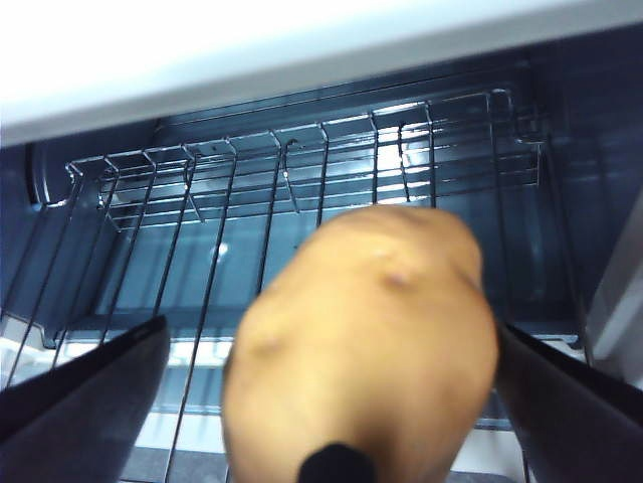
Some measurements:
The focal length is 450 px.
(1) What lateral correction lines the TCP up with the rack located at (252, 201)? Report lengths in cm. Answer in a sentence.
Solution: Measured left/right from the fingertips, the rack located at (252, 201) sits 4.9 centimetres left.
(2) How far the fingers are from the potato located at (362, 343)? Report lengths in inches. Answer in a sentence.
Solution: The straight-line distance between the gripper tips and the potato located at (362, 343) is 2.0 inches.
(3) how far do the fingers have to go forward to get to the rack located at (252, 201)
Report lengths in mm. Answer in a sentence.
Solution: Along where the gripper points, the separation between its tips and the rack located at (252, 201) is 166 millimetres.
